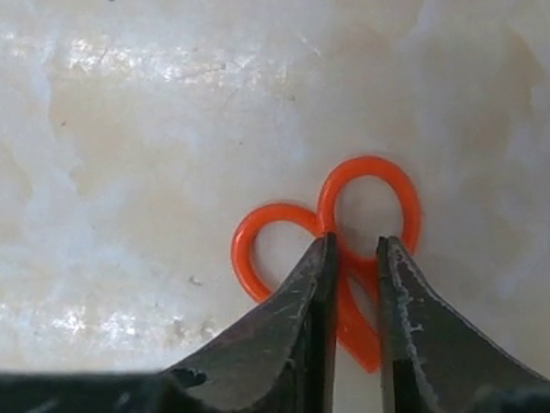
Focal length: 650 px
distance camera to the spot at pixel <201, 20>	15.0 cm
camera-to-spot at pixel <306, 371> distance	8.0 cm
camera range to the spot at pixel <397, 14>	14.5 cm
depth of the spot at pixel <152, 273>	16.1 cm
est. distance the spot at pixel <152, 273> to the spot at pixel <201, 20>	6.0 cm
closer: the spot at pixel <448, 377> or the spot at pixel <365, 8>	the spot at pixel <448, 377>
Euclidean distance the spot at pixel <448, 377> to the spot at pixel <365, 8>	9.6 cm
the spot at pixel <20, 82> distance from viewpoint	15.7 cm
